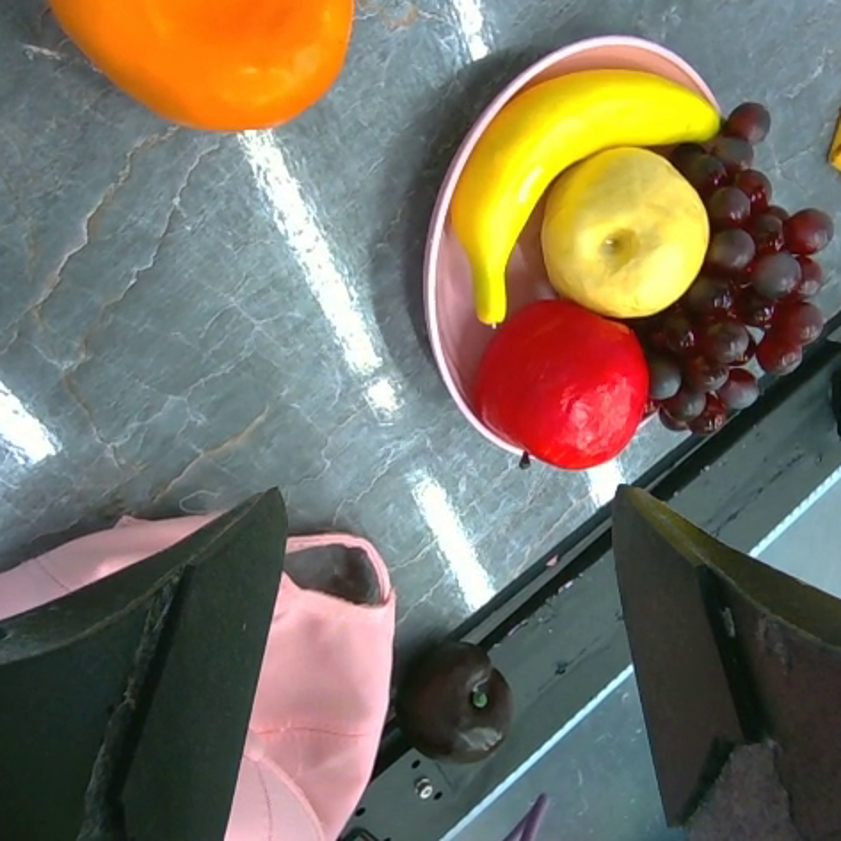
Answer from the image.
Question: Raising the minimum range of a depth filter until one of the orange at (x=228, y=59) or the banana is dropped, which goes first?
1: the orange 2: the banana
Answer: 1

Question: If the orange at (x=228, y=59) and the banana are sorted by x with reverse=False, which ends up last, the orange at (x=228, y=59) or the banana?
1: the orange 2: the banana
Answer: 2

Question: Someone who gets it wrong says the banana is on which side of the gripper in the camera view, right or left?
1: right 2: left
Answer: 2

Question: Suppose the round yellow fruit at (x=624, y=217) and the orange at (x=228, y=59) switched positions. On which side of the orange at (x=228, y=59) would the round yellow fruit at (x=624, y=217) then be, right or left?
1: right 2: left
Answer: 2

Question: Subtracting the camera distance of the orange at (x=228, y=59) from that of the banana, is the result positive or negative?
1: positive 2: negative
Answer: 1

